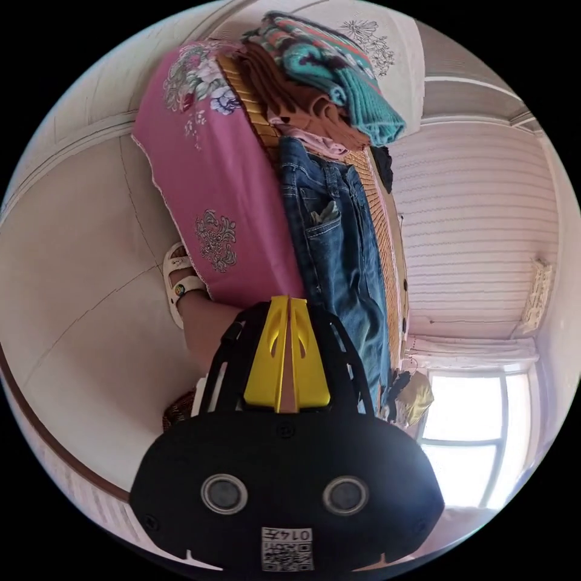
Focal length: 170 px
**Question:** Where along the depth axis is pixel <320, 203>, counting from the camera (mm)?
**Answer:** 308 millimeters

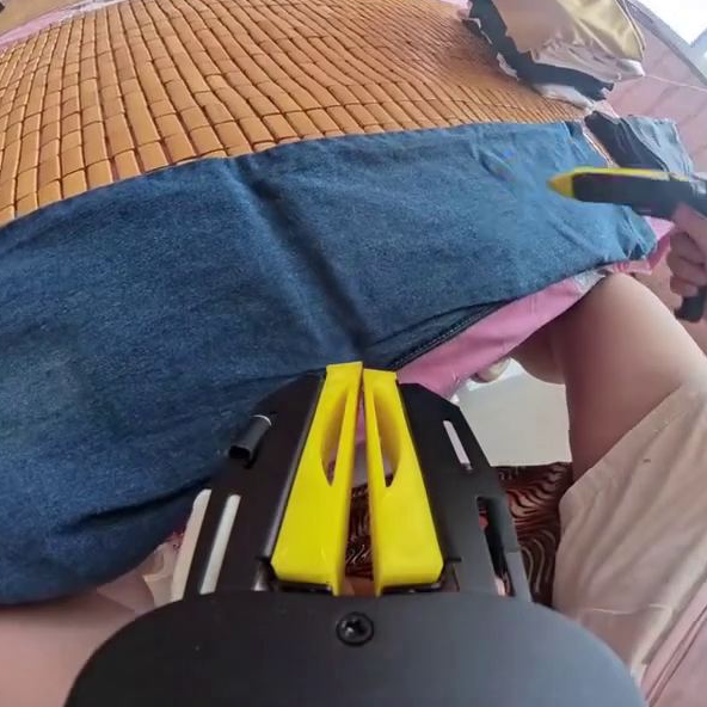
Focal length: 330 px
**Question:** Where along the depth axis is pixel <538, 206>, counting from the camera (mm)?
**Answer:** 438 millimeters

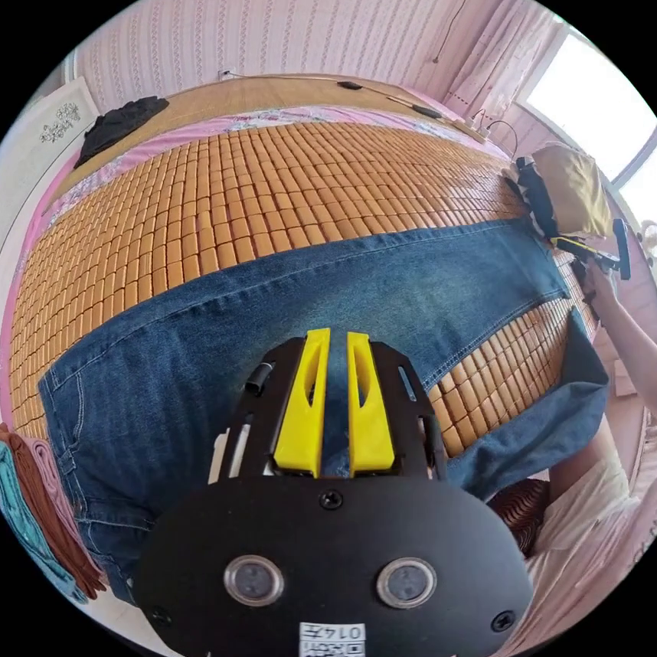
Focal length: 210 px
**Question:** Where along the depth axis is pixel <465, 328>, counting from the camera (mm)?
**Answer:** 347 millimeters

